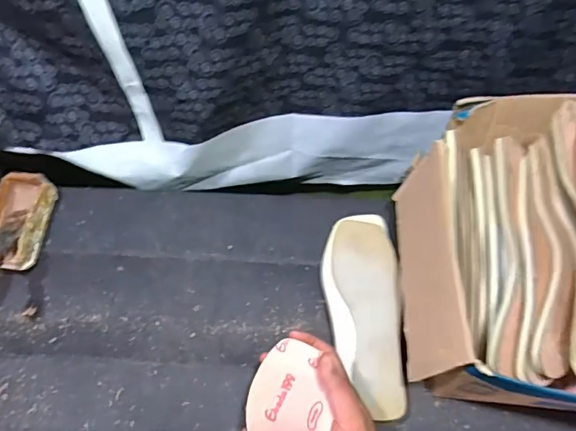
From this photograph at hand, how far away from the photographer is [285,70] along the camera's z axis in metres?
0.72

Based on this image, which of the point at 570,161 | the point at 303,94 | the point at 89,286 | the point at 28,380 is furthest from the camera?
the point at 303,94

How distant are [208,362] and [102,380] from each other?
5.02 inches

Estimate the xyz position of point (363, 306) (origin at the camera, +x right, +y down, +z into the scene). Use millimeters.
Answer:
(91, 111, 589)

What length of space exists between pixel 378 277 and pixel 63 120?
1.704ft

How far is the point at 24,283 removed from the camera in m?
0.66

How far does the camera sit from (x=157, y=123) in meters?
0.76

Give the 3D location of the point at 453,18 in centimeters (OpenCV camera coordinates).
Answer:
(20.9, -24.9, 63.5)

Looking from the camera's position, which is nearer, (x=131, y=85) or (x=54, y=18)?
(x=54, y=18)

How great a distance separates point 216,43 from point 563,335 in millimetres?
504

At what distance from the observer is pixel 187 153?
0.81 meters

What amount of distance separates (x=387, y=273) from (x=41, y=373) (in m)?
0.44

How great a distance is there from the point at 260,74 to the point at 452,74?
28.5 cm

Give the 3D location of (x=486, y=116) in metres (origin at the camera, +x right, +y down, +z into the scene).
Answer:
(0.229, -0.114, 0.575)

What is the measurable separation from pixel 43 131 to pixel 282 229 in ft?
1.35

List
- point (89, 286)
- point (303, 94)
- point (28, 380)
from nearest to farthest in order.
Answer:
point (28, 380)
point (89, 286)
point (303, 94)

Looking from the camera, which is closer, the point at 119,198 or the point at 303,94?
the point at 119,198

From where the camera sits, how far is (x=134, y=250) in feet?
2.13

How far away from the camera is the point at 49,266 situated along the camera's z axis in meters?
0.66

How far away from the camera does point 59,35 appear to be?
621 mm

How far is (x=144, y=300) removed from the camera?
64.9cm

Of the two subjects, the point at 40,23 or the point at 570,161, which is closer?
the point at 570,161

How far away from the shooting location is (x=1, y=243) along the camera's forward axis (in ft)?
1.98
